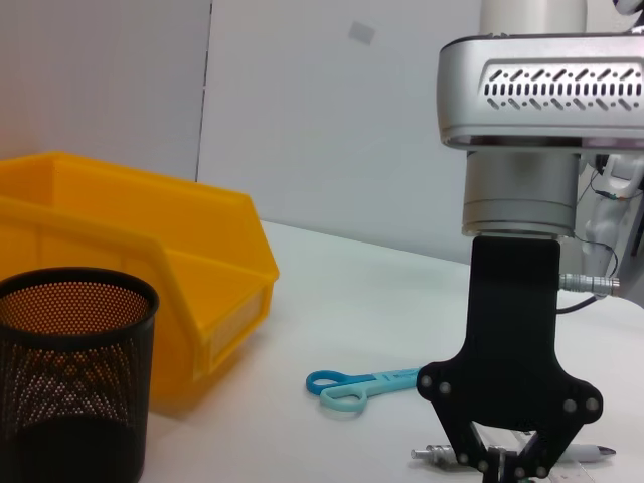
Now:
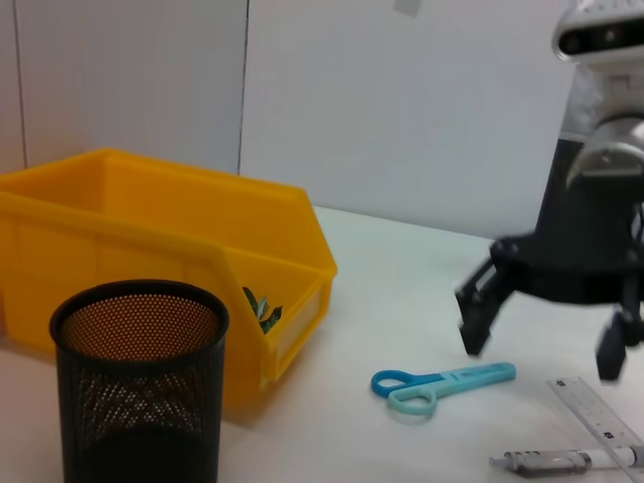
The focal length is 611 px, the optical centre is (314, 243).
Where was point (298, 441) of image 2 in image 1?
[229, 433]
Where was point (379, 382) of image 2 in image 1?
[314, 382]
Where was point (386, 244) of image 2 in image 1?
[335, 258]
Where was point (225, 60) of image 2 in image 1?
[183, 76]
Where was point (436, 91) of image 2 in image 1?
[386, 114]
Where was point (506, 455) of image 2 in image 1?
[428, 448]
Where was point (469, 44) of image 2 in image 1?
[417, 72]
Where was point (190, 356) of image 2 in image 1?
[117, 334]
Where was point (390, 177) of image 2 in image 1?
[342, 195]
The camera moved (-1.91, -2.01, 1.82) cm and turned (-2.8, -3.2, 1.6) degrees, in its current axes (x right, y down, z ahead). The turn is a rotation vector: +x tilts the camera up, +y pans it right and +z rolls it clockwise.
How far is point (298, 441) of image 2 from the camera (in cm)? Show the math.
Same point in image 1: (229, 433)
Lens distortion: small
With the camera's turn undone = (229, 433) rotated by (2.8, 3.2, -1.6) degrees = (269, 401)
Disparity in y = 401 - 441 = -40 px
Pixels from centre = 401 - 243 = 158 px
Depth = (focal length × move down - pixels from centre × move ahead) / disparity = (611 × (-2.01) - 158 × 1.82) / (-40) = (-1228.11 - 287.56) / (-40) = -1515.67 / (-40) = 37.9 cm
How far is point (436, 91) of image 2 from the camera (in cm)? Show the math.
Same point in image 1: (386, 114)
Lens distortion: small
With the camera's turn undone = (386, 114) rotated by (2.8, 3.2, -1.6) degrees = (418, 79)
Disparity in x = 418 - 436 = -18 px
Pixels from centre = 418 - 314 = 104 px
Depth = (focal length × move right - pixels from centre × move ahead) / disparity = (611 × (-1.91) - 104 × 1.82) / (-18) = (-1167.01 - 189.28) / (-18) = -1356.29 / (-18) = 75.3 cm
